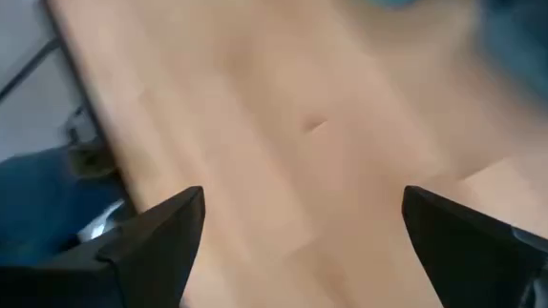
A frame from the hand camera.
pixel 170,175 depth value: 382mm
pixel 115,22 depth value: 424mm
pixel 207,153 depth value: 363mm
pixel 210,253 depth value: 358mm
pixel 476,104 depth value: 267mm
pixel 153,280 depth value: 70mm
